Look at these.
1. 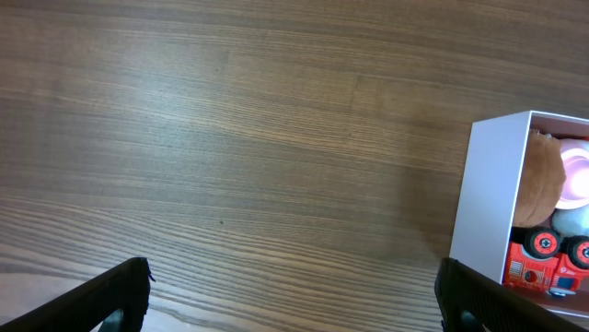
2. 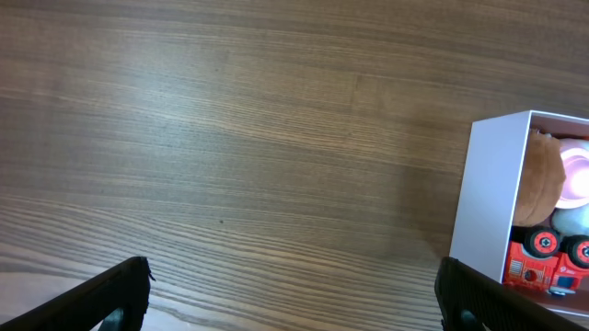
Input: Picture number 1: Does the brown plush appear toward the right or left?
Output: right
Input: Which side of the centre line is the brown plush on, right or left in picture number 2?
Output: right
